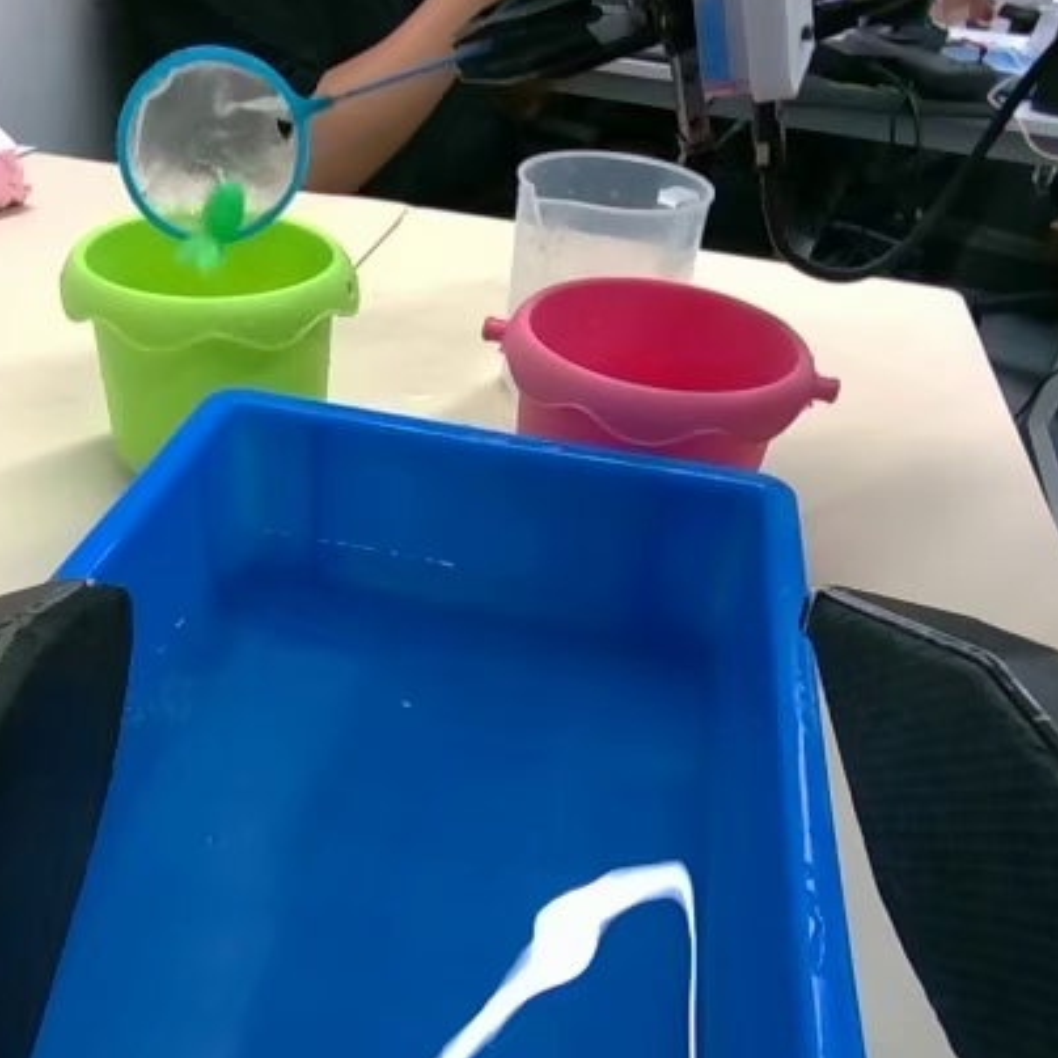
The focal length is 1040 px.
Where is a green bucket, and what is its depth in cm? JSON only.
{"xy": [205, 326], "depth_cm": 36.6}
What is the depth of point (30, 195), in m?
0.75
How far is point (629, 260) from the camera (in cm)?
46.5
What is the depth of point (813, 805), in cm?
21.4
